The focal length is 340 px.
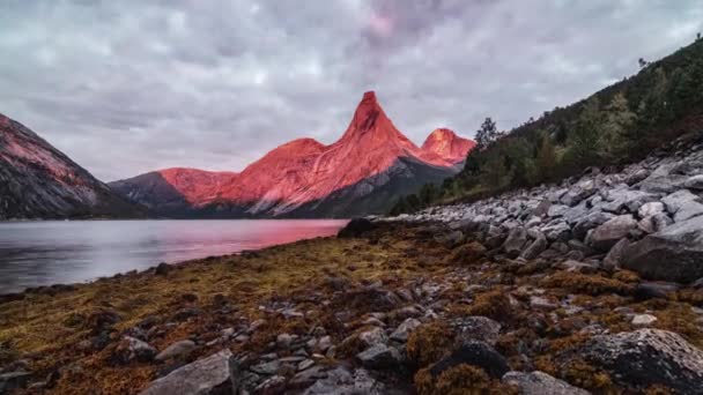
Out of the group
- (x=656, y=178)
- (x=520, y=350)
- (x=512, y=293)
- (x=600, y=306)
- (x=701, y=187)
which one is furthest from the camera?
(x=656, y=178)

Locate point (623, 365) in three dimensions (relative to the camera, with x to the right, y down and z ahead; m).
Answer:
(3.02, 1.87, 3.79)

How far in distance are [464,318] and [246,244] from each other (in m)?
51.0

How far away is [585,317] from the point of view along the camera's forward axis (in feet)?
18.6

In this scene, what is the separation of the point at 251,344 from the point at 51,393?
9.78 ft

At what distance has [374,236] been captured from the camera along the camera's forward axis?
119 feet

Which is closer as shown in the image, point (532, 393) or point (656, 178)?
point (532, 393)

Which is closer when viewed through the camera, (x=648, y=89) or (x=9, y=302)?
(x=9, y=302)

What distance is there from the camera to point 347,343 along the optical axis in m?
5.56

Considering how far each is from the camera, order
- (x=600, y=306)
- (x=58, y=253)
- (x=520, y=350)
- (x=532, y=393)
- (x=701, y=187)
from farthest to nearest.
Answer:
(x=58, y=253)
(x=701, y=187)
(x=600, y=306)
(x=520, y=350)
(x=532, y=393)

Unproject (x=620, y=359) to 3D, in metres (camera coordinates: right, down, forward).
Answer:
(3.04, 1.84, 3.87)

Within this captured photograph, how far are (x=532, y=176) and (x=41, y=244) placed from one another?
7997 cm

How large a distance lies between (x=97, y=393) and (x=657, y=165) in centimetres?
2684

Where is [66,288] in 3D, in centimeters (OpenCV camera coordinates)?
(-1533, 488, 1836)

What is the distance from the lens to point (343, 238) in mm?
39375

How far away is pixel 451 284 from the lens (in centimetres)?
1009

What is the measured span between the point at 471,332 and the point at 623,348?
1.91 meters

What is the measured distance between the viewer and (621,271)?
7793 mm

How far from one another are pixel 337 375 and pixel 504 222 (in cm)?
1706

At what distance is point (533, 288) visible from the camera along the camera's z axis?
8.22 meters

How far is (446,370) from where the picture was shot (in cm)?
410

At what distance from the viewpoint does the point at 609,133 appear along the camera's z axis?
1859 inches

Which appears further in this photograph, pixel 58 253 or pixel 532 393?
pixel 58 253
